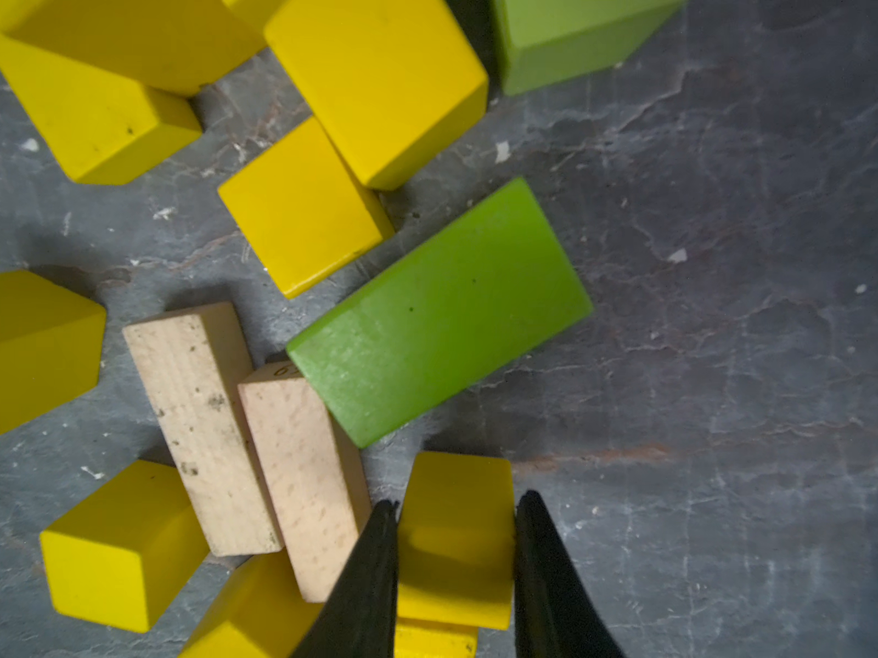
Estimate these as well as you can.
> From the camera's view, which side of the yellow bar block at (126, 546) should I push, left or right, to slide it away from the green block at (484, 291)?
Right
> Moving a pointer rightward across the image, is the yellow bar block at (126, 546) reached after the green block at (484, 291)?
No
